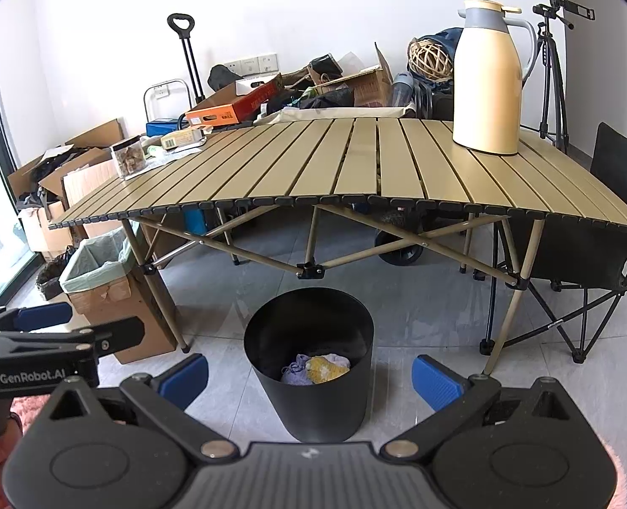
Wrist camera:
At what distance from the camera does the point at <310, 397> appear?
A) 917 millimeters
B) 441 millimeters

B) 441 millimeters

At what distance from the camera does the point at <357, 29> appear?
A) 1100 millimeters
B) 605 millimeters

A) 1100 millimeters

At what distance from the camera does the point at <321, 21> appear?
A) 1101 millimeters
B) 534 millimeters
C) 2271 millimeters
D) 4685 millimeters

A) 1101 millimeters

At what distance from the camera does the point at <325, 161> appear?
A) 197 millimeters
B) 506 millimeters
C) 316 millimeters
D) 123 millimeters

B) 506 millimeters

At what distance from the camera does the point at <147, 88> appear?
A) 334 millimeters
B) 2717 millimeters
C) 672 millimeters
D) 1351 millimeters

D) 1351 millimeters

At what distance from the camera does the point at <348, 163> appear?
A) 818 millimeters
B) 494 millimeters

B) 494 millimeters

